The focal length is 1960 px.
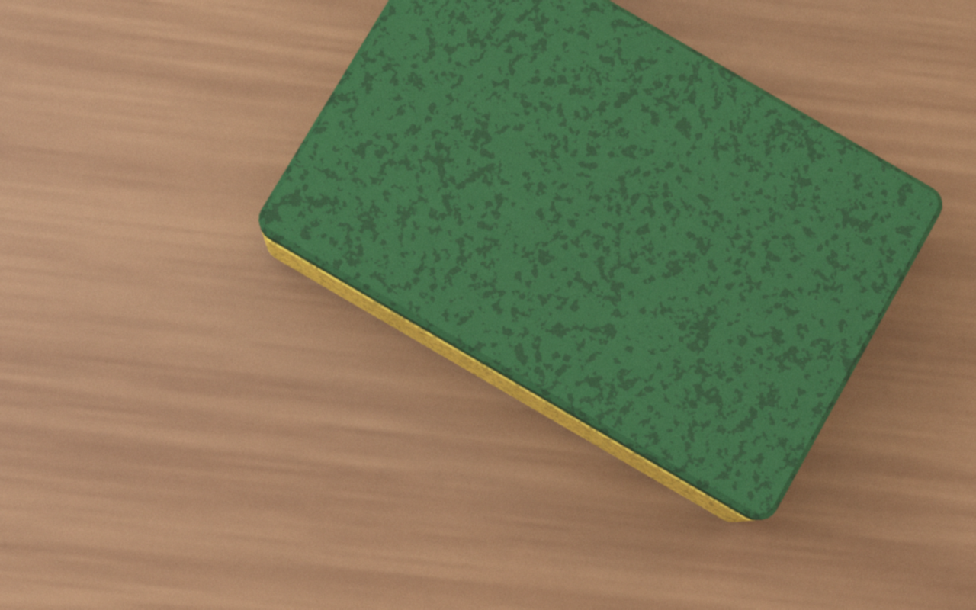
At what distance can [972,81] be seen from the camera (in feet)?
1.204

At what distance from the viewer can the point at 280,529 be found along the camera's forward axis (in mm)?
349

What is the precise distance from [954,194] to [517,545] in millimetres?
104

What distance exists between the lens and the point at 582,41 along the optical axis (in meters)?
0.334

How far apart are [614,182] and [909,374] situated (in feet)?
0.233

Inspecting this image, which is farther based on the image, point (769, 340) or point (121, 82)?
point (121, 82)

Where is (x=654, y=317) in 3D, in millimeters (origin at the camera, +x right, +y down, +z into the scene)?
(28, 2, 329)

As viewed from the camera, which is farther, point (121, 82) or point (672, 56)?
point (121, 82)

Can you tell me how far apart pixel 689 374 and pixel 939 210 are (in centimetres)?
5.2

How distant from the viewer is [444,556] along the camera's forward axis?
0.350 metres

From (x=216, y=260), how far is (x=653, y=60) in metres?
0.087

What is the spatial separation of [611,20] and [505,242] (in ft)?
0.140

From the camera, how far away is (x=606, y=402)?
327 mm

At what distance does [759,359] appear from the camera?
1.079 feet

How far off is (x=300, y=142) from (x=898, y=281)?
0.110 m

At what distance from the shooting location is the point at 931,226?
33.4 centimetres

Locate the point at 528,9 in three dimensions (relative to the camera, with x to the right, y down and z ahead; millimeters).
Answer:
(7, -50, 334)

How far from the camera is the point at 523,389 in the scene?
33.4 cm

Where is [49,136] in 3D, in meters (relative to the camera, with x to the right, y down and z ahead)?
(-0.080, -0.031, 0.355)

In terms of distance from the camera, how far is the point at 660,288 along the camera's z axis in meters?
0.330
